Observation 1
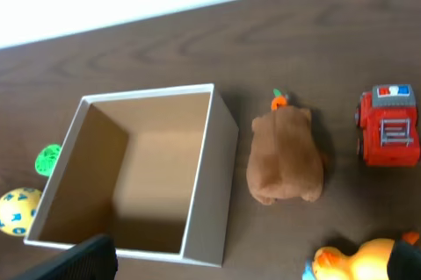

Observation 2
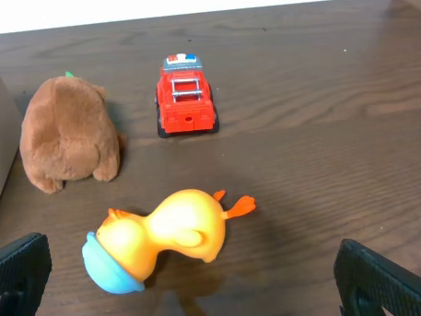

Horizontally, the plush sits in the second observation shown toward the left.
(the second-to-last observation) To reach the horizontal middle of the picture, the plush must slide left.
